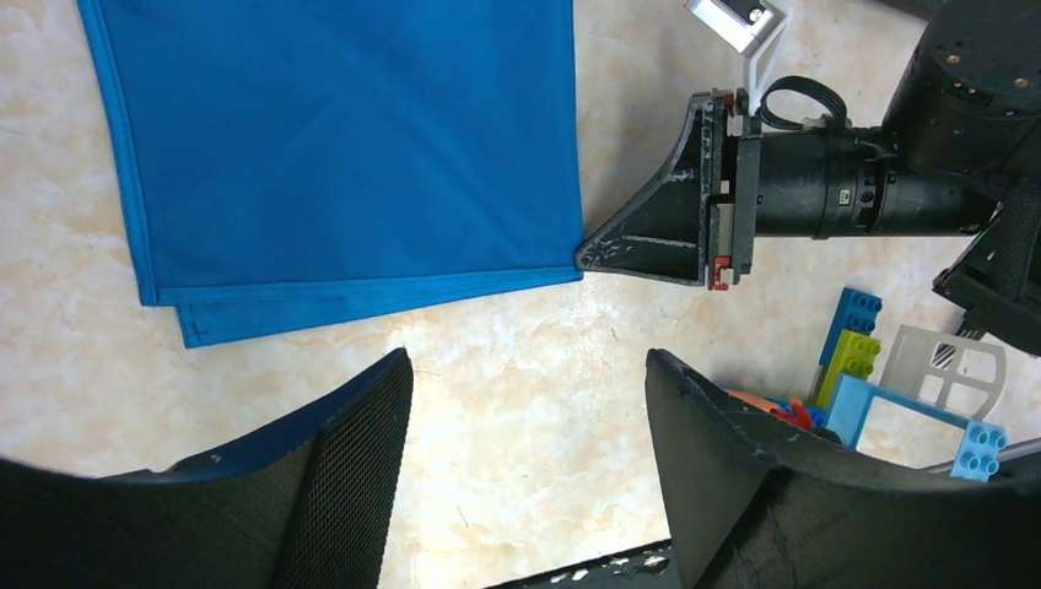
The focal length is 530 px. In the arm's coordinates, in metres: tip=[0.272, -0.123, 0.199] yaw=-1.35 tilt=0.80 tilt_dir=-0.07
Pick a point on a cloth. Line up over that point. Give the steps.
Cloth: pixel (345, 147)
Where the gripper would land: (444, 293)
Gap right in the image ≈ -0.054 m
Gap up in the image ≈ 0.083 m
Image right, in the arm's axes = (cos(yaw), sin(yaw)) = (cos(-1.35), sin(-1.35)) = (0.219, -0.976)
Image up, in the arm's axes = (-sin(yaw), cos(yaw)) = (0.976, 0.219)
Move = gap right × image right + gap up × image up = -0.054 × (0.219, -0.976) + 0.083 × (0.976, 0.219) = (0.069, 0.071) m
Goal = tip + move = (0.272, -0.123) + (0.069, 0.071) = (0.341, -0.052) m
Distance to move = √(0.069² + 0.071²) = 0.099 m
Lined up before the move (within 0.02 m)? 0.099 ≥ 0.02, so no
